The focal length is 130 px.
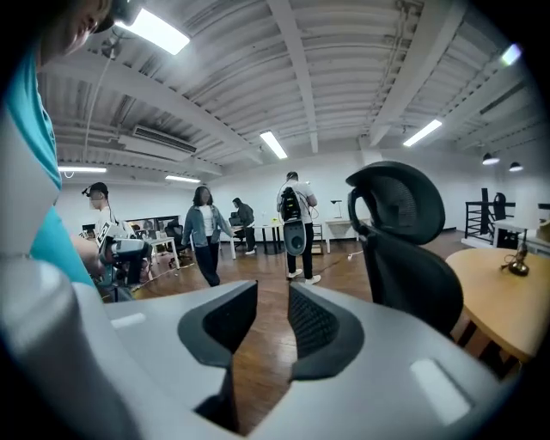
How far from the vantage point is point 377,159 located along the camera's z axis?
269.1cm

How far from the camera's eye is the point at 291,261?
5.606 feet

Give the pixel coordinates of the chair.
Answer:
[407,248]

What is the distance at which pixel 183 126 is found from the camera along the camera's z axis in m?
1.821
